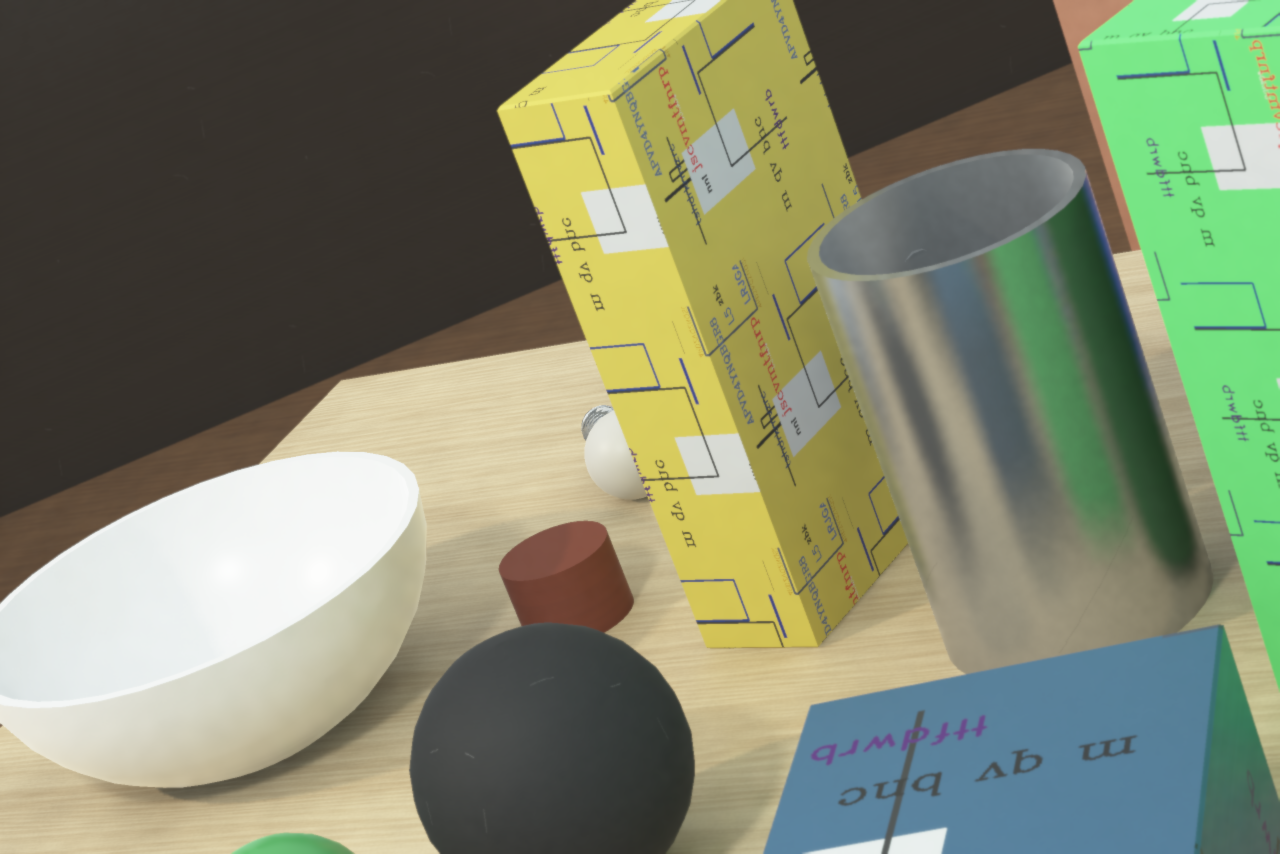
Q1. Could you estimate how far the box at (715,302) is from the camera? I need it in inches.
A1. 31.1 inches.

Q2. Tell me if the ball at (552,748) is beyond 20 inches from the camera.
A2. Yep.

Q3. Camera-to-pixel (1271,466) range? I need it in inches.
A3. 25.6 inches.

